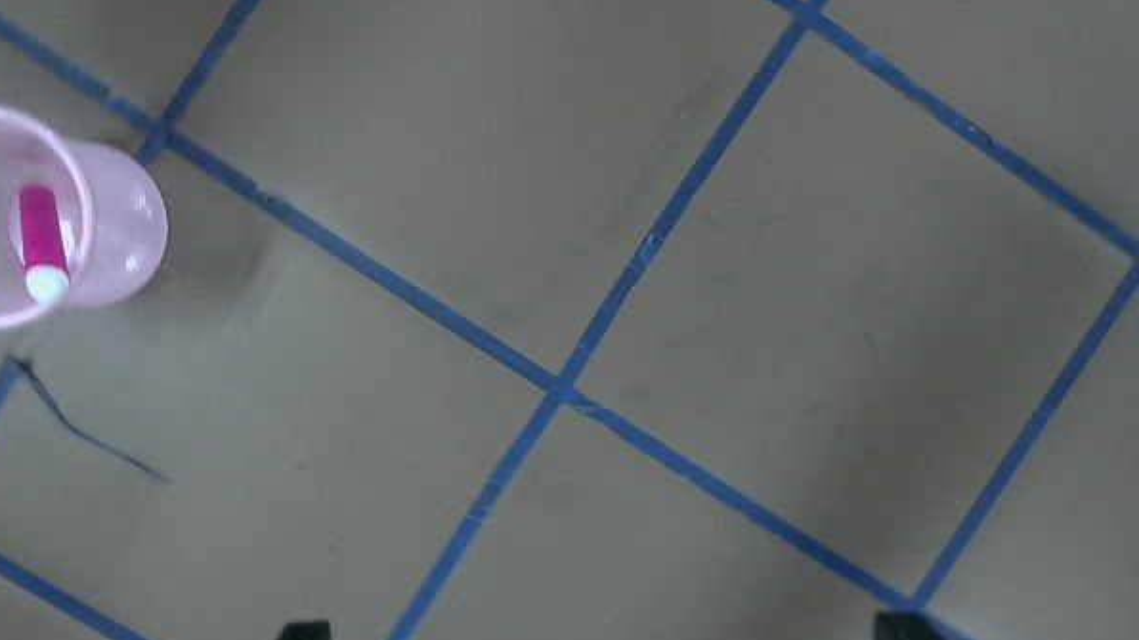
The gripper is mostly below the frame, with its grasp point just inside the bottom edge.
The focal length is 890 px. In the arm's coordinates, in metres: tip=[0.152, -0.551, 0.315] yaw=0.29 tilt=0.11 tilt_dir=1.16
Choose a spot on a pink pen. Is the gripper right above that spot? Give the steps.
Pink pen: at (44, 260)
Where the gripper would land: (515, 408)
Error right in the image ~ -0.192 m
Error up in the image ~ 0.080 m
Image right, in the arm's axes = (cos(yaw), sin(yaw)) = (cos(0.29), sin(0.29)) = (0.958, 0.286)
Image up, in the arm's axes = (-sin(yaw), cos(yaw)) = (-0.286, 0.958)
Move = error right * image right + error up * image up = -0.192 * (0.958, 0.286) + 0.080 * (-0.286, 0.958) = (-0.207, 0.022) m
Goal = tip + move = (0.152, -0.551) + (-0.207, 0.022) = (-0.055, -0.529) m
Distance to move = sqrt((-0.207)**2 + 0.022**2) = 0.208 m
Lined up (within 0.02 m)? 0.208 >= 0.02, so no
